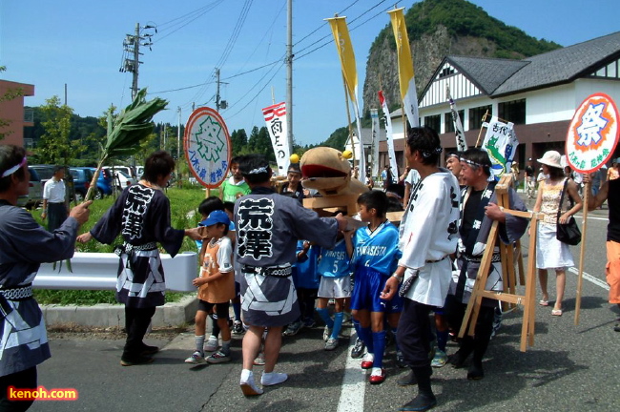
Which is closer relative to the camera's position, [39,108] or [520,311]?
[520,311]

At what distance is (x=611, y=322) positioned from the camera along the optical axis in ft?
17.5

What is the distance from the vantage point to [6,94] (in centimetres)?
1558

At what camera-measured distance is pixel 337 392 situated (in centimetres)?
383

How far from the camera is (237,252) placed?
3926 millimetres

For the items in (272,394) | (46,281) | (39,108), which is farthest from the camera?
(39,108)

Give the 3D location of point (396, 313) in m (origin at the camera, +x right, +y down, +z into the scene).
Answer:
(0.77, 0.96, 4.30)

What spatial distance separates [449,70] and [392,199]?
3448 cm

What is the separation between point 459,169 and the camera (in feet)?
16.2

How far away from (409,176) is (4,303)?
5207 mm

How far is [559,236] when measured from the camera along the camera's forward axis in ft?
19.2

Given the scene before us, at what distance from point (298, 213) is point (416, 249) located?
0.97 m

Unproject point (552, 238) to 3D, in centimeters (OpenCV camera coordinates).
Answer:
(307, 42, 609)

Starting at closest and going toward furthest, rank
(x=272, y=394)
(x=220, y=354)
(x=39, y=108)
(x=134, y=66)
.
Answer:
(x=272, y=394) → (x=220, y=354) → (x=39, y=108) → (x=134, y=66)

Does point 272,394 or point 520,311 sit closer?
point 272,394

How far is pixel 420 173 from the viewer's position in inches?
145

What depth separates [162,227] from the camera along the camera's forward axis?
436 centimetres

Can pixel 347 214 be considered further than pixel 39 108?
No

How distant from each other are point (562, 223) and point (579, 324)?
46.8 inches

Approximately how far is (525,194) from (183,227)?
23731mm

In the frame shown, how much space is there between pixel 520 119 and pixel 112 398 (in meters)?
32.1

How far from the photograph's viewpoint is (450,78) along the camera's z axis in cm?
3662

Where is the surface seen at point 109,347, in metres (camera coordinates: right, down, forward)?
(-2.03, 1.43, 4.88)
